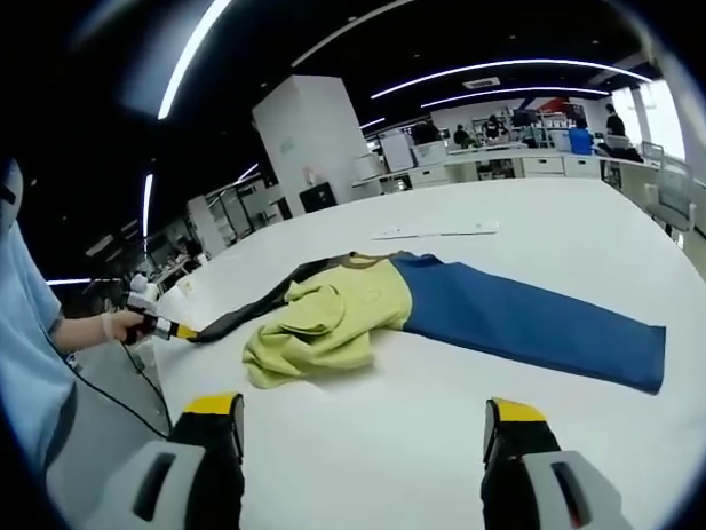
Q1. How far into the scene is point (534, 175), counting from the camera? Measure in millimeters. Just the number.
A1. 1527

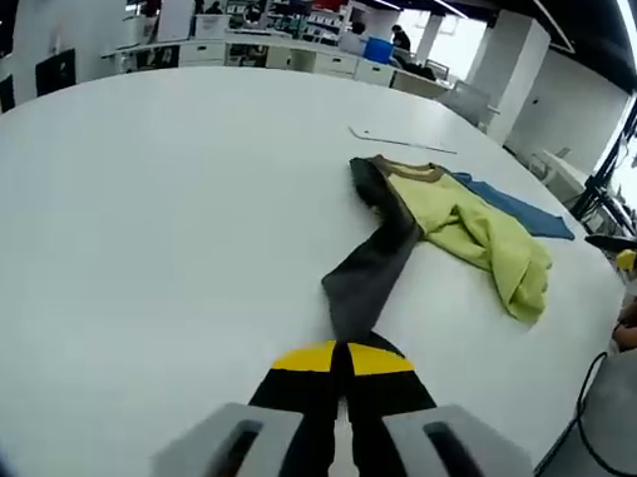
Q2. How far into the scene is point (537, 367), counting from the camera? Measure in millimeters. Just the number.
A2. 188

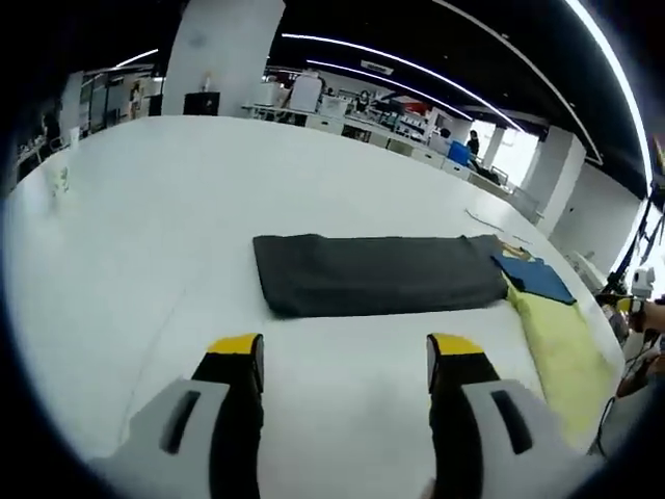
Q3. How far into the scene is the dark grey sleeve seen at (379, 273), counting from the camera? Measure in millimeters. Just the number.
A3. 195

